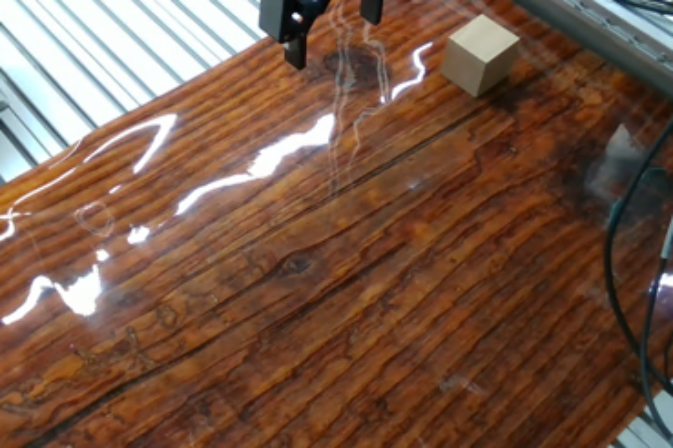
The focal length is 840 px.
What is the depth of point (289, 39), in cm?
69.7
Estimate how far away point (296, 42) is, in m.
0.702
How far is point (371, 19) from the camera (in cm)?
76.3
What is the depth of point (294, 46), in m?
0.703
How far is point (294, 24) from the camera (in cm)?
68.4
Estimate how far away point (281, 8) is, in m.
0.653
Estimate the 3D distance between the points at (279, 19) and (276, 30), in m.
0.012
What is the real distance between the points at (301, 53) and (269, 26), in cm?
4.4
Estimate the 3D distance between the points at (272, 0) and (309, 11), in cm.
3.5
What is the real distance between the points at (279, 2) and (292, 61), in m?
0.072
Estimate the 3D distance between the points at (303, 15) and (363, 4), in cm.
10.2
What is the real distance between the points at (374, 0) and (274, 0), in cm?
12.6
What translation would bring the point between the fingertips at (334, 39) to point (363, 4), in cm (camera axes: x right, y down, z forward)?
2.7, -3.4, 1.3
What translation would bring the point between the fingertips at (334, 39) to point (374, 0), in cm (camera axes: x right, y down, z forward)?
3.5, -3.3, -0.2
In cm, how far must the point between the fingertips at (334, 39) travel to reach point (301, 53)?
5.2
